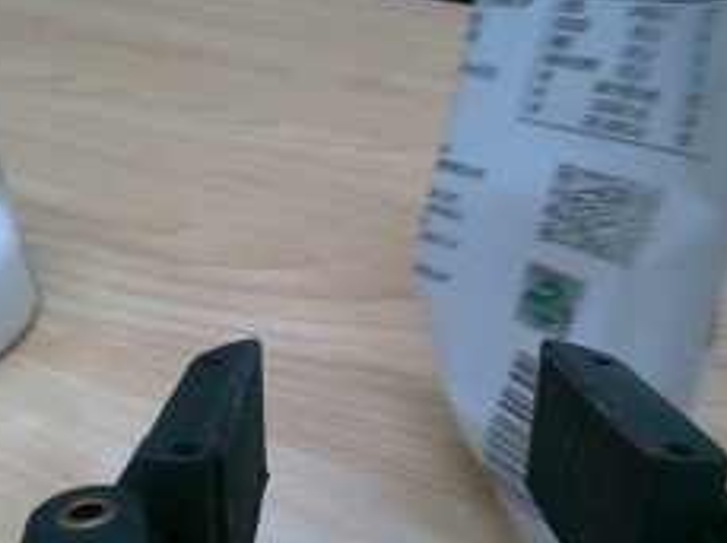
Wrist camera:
The maximum extent of the barcode located at (601, 204) is roughly 2.0 cm.
Measured across, the barcode located at (601, 204) comes to 1.4 cm.
